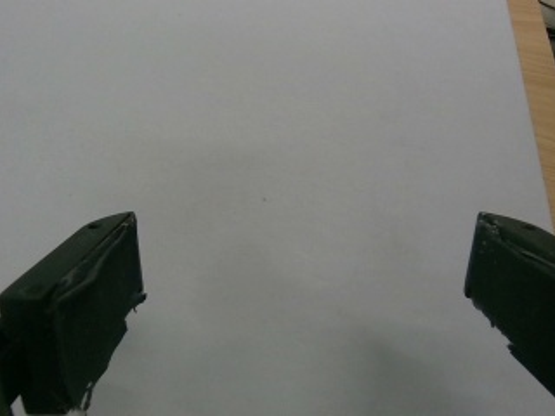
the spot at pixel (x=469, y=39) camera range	8.9 in
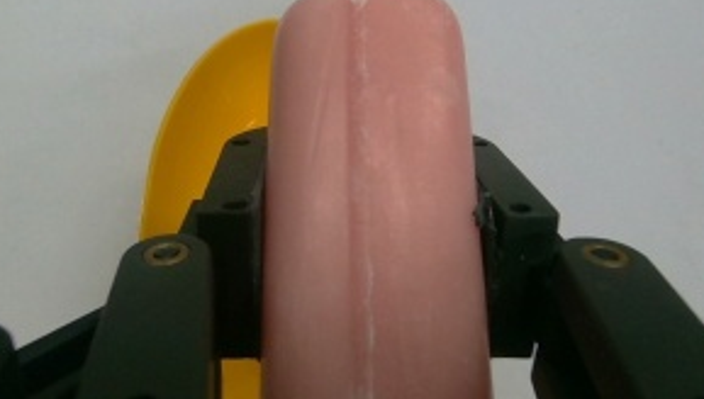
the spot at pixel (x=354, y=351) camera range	2.8 in
